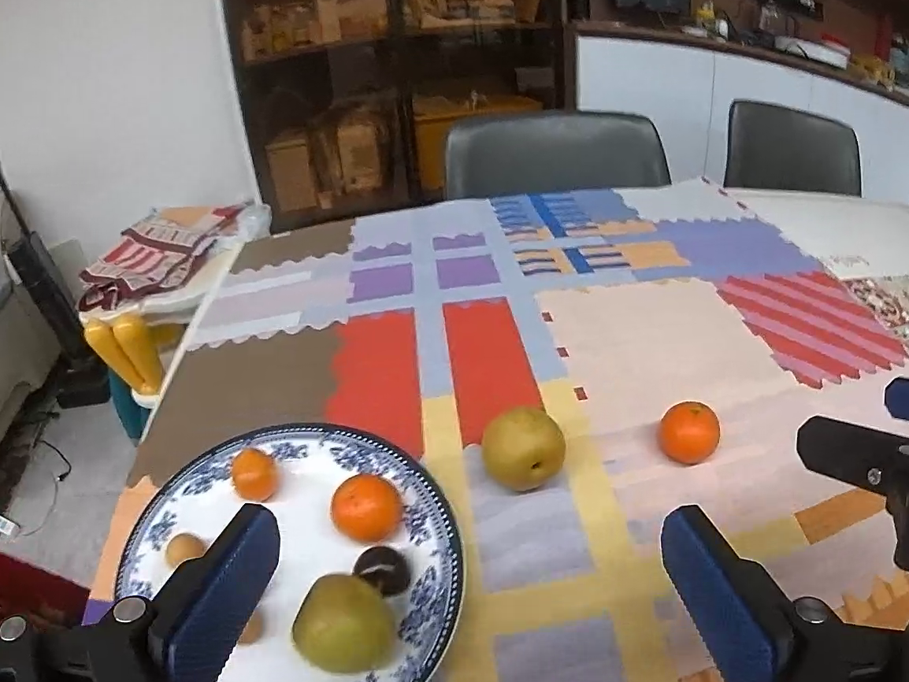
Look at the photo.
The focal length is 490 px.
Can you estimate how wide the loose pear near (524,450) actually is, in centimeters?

Best guess: 5 cm.

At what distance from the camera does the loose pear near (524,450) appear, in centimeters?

It's about 26 cm away.

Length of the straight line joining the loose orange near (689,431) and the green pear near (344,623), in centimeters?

About 22 cm, straight-line.

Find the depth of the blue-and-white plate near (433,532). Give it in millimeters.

It's roughly 257 mm from the lens.

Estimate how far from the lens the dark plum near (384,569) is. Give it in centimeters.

The camera is 23 cm from the dark plum near (384,569).

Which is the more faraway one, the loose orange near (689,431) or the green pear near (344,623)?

The farther one is the loose orange.

